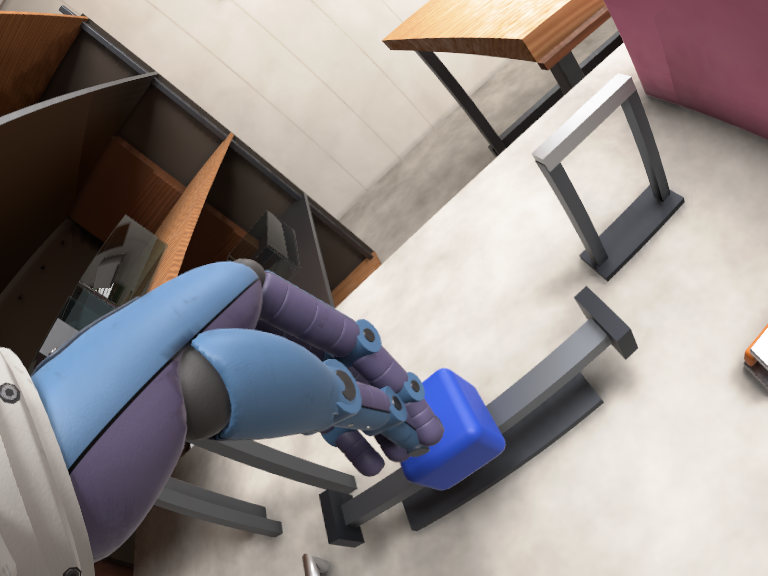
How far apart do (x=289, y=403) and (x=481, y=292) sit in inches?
13.28

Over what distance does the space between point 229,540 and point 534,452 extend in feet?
1.465

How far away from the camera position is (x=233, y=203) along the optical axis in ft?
5.784

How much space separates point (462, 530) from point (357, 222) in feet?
7.867

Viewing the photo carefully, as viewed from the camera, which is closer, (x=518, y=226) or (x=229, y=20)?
(x=518, y=226)

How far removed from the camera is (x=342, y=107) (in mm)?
2369

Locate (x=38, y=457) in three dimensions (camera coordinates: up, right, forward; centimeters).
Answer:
(-2.5, -5.0, 3.9)

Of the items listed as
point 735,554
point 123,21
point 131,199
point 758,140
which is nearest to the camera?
point 735,554

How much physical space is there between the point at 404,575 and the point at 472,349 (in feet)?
0.726

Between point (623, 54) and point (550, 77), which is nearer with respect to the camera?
point (623, 54)

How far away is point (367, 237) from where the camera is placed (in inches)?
93.61

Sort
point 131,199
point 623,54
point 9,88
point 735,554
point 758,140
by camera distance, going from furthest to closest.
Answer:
1. point 131,199
2. point 9,88
3. point 623,54
4. point 758,140
5. point 735,554

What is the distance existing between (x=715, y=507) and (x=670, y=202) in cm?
25.5

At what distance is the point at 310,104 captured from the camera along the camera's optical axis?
2306mm

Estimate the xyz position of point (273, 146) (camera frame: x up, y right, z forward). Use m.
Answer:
(0.911, -0.712, 2.395)

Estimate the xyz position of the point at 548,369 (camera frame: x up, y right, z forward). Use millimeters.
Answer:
(-55, 111, 250)

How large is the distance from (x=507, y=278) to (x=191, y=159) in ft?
5.432

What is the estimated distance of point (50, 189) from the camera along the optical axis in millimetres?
962

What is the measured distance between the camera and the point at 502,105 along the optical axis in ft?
7.102

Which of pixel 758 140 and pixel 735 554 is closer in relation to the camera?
pixel 735 554

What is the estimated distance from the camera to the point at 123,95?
1.087 m

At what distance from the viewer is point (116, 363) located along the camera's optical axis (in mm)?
63

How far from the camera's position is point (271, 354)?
3.69 inches
